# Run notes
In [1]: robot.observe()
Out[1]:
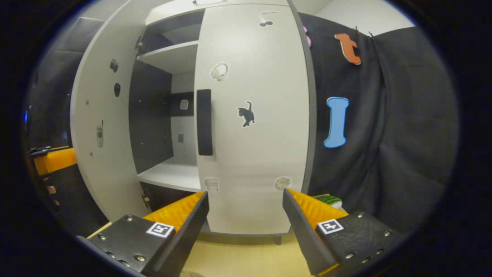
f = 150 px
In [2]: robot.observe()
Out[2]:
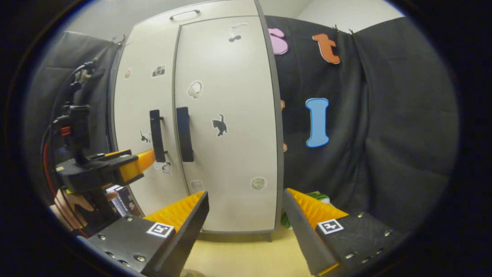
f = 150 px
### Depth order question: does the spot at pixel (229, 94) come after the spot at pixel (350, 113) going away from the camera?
no

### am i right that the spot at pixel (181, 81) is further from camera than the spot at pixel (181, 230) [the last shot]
yes

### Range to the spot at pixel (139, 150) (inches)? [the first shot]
Its depth is about 14.9in.

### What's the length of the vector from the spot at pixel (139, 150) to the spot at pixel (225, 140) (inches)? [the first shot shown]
About 12.5in apart.

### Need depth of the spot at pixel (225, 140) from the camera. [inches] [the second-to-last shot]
About 11.3in from the camera.

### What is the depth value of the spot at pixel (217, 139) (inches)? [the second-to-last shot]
I'd say 11.4in.

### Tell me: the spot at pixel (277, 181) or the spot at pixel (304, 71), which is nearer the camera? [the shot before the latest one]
Should be the spot at pixel (304, 71).

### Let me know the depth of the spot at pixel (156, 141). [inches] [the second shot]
The depth is 11.0in.

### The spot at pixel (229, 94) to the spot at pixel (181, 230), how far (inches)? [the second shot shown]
About 12.0in, straight-line.

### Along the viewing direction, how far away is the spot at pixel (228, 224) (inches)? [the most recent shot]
I'd say 14.8in.

